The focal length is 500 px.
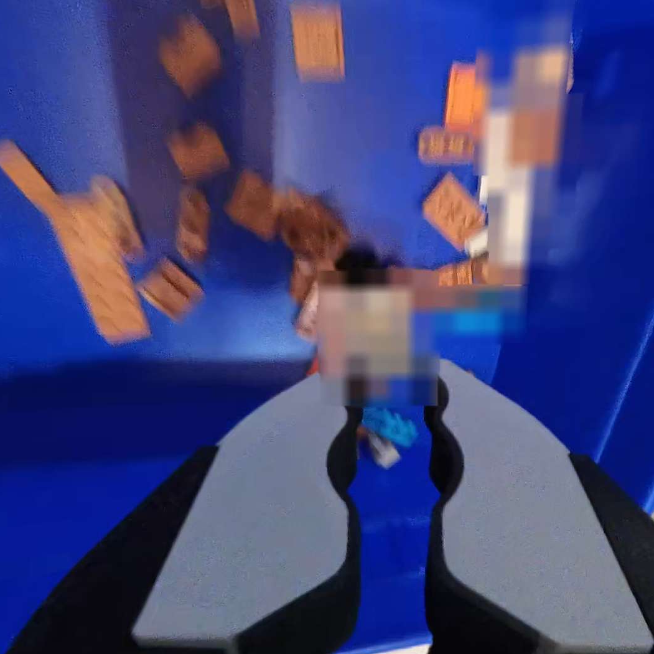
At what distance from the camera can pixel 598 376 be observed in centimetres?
17.6

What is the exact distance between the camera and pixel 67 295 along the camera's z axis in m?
0.198

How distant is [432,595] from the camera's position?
0.069 metres

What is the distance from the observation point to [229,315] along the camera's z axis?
21.0 centimetres

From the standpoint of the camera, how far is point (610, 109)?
0.578 feet

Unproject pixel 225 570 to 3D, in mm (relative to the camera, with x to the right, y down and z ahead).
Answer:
(-14, 35, 70)

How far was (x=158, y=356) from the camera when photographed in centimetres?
21.2

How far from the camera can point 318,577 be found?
2.63 inches

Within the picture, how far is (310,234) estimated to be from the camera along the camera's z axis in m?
0.197

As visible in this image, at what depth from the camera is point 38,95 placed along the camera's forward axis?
0.575 ft
